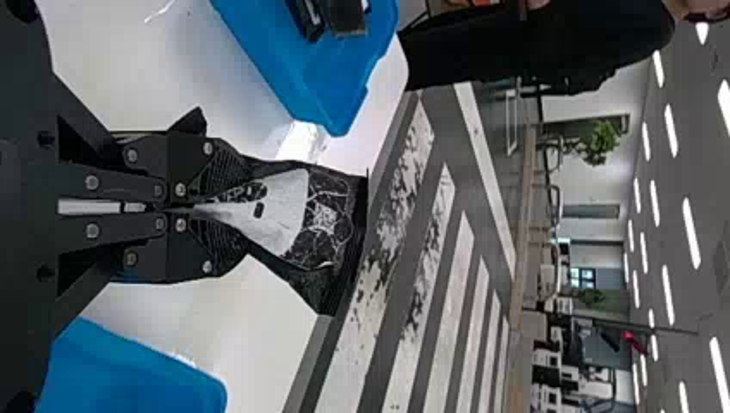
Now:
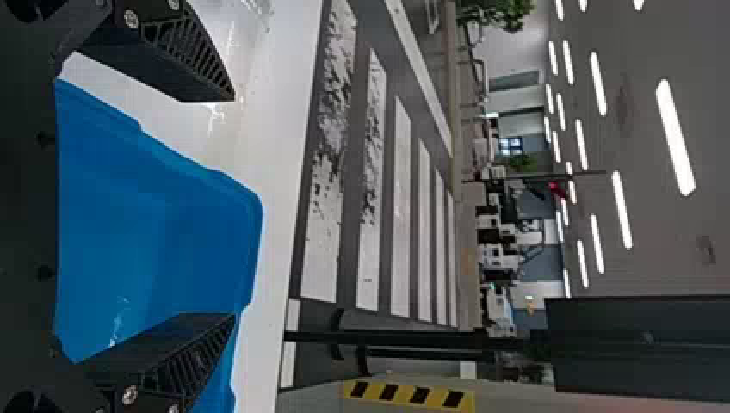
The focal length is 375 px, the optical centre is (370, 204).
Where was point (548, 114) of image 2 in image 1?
[628, 251]
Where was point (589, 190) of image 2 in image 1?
[676, 351]
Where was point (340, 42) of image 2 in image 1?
[414, 154]
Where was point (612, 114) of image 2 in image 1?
[708, 269]
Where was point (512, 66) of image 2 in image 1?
[590, 196]
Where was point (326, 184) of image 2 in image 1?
[370, 292]
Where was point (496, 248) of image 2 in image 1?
[554, 393]
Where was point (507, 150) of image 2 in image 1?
[576, 281]
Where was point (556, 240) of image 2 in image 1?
[631, 399]
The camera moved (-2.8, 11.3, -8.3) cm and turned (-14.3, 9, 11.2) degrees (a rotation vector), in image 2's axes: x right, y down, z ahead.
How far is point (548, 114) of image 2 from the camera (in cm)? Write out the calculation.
In image 1: (628, 251)
Lens distortion: small
Corrected for the turn = (628, 251) rotated by (14.3, -9, -11.2) degrees = (547, 115)
Parallax in x = 547 - 548 = -1 px, too small to triangulate
Depth by eye ~ 1065.3 cm
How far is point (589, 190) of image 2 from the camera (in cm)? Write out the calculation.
In image 1: (676, 351)
Lens distortion: small
Corrected for the turn = (676, 351) rotated by (14.3, -9, -11.2) degrees = (589, 195)
Parallax in y = 195 - 190 = 5 px, too small to triangulate
Depth by eye ~ 807.1 cm
